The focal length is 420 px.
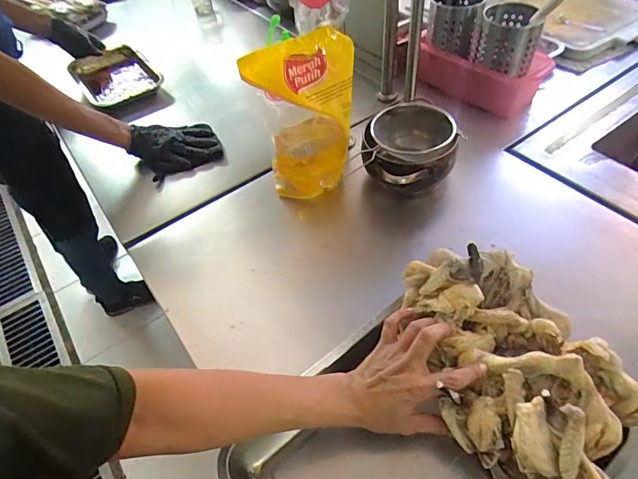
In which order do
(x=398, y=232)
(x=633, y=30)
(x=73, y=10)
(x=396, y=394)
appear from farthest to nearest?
(x=73, y=10) → (x=633, y=30) → (x=398, y=232) → (x=396, y=394)

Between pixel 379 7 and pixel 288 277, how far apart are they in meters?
0.699

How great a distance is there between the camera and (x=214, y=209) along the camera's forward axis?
812mm

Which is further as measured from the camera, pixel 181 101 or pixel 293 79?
pixel 181 101

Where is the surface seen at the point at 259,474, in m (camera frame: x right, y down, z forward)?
(-0.071, 0.279, 0.499)

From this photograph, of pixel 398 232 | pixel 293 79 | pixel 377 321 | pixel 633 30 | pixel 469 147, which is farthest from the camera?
pixel 633 30

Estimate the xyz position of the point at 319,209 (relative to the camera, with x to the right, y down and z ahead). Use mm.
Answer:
(1, -57, 804)

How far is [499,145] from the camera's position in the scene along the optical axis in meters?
1.009

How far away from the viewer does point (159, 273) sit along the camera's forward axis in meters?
0.738

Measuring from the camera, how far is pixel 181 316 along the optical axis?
663 millimetres

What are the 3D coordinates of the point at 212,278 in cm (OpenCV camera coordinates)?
(-18.0, 6.6, 71.5)

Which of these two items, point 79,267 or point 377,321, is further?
point 79,267

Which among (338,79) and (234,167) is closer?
(338,79)

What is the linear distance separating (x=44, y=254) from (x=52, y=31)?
1260 mm

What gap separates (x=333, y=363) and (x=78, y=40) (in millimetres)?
1276

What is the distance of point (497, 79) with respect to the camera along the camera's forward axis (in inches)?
37.00

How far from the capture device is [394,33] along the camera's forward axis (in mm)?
974

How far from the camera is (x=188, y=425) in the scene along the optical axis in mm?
403

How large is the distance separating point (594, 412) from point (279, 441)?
0.349 meters

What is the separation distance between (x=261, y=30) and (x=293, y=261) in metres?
1.371

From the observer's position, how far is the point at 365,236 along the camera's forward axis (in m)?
0.756

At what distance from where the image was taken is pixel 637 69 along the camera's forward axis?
42.44 inches

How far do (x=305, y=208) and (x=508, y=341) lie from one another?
1.423 feet
